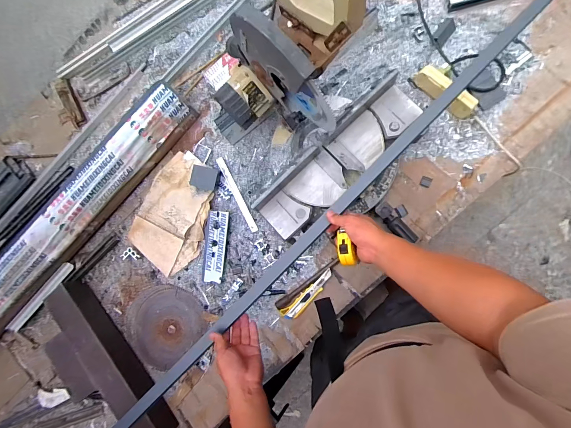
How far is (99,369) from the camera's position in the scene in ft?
3.00

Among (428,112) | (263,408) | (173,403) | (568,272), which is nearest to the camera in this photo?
(263,408)

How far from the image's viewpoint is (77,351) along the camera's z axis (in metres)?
0.92

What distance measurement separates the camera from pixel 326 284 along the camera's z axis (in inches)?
32.78

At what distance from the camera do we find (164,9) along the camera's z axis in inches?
36.63

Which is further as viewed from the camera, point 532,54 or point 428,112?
point 532,54

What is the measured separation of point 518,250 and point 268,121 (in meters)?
1.30

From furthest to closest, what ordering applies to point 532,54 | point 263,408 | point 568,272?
1. point 568,272
2. point 532,54
3. point 263,408

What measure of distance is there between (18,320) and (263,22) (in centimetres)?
118.1

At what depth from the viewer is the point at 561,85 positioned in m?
0.76

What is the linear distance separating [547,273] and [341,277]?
1165mm

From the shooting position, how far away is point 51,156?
100.4 cm

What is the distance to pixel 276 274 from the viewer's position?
0.69 meters

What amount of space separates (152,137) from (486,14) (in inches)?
37.67

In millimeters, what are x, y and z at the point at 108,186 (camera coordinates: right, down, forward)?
(-499, -78, 859)

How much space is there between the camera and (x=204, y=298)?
913 millimetres

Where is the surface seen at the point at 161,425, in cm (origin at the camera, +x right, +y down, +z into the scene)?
(-35.9, 61.1, 88.0)

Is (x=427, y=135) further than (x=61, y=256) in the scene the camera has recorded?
No

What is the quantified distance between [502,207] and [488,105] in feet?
2.70

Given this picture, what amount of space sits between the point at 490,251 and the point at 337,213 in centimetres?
113.8

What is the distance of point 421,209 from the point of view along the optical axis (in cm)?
80.8

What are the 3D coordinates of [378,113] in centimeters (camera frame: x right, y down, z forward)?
(23.5, -25.2, 76.6)

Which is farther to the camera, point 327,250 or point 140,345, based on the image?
point 140,345
